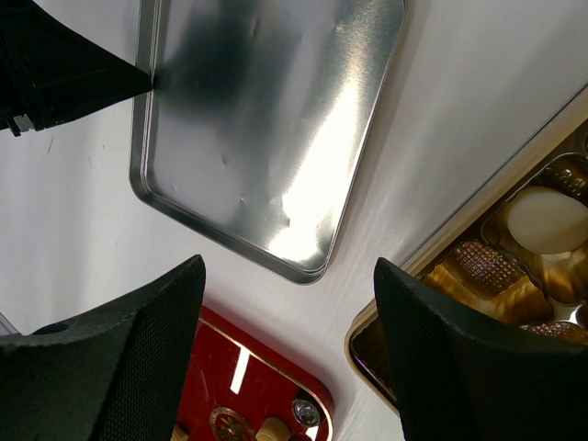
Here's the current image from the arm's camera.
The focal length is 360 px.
Taking the surface at (546, 52) as the reference, the surface at (333, 185) is farther away by 2.5 inches.
Between the surface at (509, 234) and the surface at (312, 374), the nearer to the camera turns out to be the surface at (509, 234).
From the surface at (111, 34) to the surface at (320, 87) it is 7.4 inches.
From the viewpoint of this photo, the surface at (256, 96) is 9.0 inches away.
Relative to the surface at (320, 87), the surface at (111, 34) is further back by 2.9 inches.
The surface at (333, 185) and the surface at (312, 374) sit about 5.7 inches from each other.
